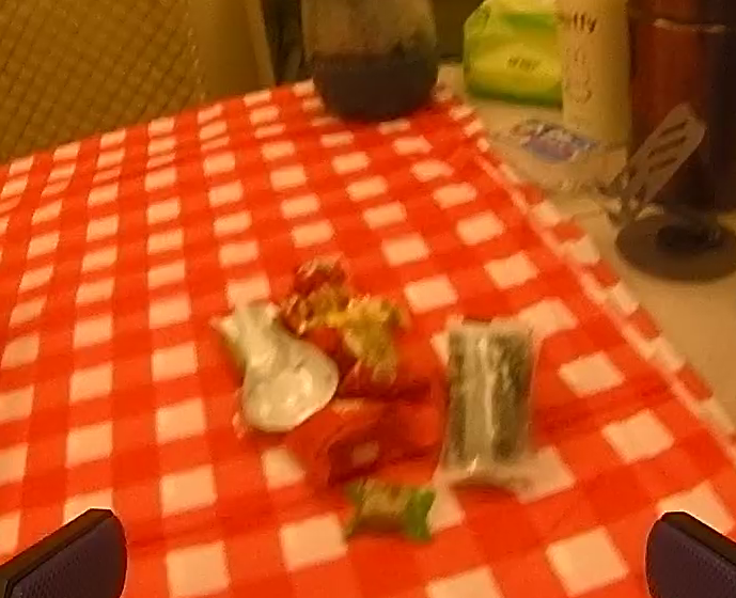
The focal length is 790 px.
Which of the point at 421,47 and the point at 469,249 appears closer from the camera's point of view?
the point at 469,249

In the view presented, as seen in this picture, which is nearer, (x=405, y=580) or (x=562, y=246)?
(x=405, y=580)

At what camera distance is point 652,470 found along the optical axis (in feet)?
1.18

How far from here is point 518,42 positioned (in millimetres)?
743

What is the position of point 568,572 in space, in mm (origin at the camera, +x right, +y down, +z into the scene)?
(87, 118, 323)

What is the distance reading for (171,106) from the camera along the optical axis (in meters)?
1.41

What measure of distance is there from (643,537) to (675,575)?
23.4 centimetres

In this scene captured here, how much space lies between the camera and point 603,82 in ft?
2.05

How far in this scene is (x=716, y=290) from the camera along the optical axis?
0.47m

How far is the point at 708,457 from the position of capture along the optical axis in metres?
0.36

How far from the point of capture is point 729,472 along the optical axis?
34.5cm

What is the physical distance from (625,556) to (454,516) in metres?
0.08

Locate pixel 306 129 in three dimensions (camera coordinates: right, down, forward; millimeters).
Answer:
(-61, -166, 770)

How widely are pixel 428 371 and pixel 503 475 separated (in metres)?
0.09

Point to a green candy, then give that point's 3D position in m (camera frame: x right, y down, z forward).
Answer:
(390, 509), at (0.010, 0.096, 0.354)

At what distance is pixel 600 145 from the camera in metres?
0.60

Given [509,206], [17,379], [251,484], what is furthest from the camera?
[509,206]

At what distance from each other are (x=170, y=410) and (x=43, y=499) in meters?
0.09
